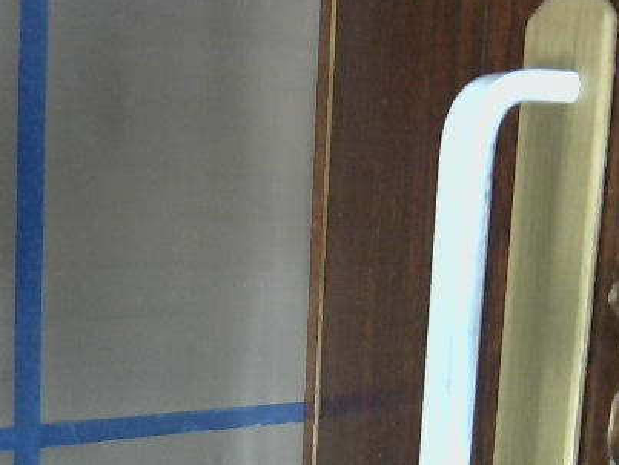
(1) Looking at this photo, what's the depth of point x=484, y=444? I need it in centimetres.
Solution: 20.8 centimetres.
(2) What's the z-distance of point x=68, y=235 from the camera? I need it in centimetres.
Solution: 28.4 centimetres.
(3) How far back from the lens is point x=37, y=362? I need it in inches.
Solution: 11.2 inches.
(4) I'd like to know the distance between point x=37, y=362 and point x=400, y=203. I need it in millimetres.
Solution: 158 millimetres.
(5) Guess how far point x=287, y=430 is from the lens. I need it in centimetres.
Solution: 33.8 centimetres.
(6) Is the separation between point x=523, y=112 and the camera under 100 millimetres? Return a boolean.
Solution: False
